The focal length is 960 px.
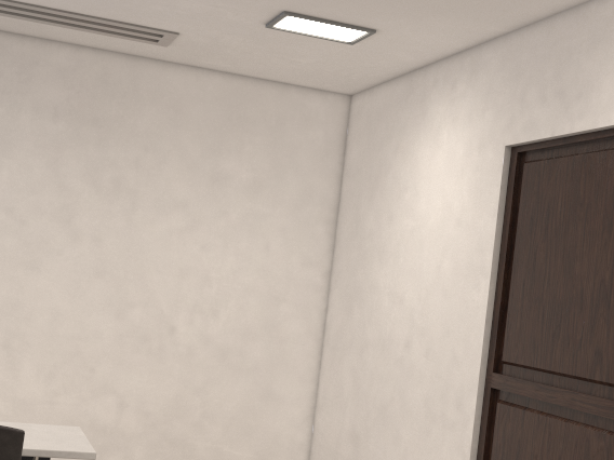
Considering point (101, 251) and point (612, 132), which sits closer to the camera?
point (612, 132)

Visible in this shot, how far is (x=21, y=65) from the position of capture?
242 inches

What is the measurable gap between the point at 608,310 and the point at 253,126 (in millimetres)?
3293

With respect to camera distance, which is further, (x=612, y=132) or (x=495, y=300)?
(x=495, y=300)

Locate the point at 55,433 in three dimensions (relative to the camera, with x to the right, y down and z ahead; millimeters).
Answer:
(-1067, 865, 4005)

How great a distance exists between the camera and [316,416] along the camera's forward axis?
6739 mm

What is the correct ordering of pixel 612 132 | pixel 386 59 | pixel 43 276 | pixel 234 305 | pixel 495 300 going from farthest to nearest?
pixel 234 305
pixel 43 276
pixel 386 59
pixel 495 300
pixel 612 132

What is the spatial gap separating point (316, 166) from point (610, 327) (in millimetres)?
3203

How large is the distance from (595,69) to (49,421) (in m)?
4.00

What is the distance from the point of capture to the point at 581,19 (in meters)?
4.37

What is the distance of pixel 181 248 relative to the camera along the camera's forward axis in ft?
21.2

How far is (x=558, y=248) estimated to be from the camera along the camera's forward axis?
14.3 ft

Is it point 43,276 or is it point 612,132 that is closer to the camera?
point 612,132

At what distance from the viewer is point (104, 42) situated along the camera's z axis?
6.12 meters

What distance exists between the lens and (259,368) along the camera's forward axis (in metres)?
6.64

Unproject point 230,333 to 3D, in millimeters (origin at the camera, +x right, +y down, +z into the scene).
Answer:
(-526, 713, 6574)

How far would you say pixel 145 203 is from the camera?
639 cm

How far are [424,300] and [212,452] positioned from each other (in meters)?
2.05

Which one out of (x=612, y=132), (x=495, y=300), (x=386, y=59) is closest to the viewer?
(x=612, y=132)

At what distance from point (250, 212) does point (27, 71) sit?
1736mm

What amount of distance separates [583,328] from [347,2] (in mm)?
1917

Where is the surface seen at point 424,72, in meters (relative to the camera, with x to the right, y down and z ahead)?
(0.70, -0.94, 5.82)

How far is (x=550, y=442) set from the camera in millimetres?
4217
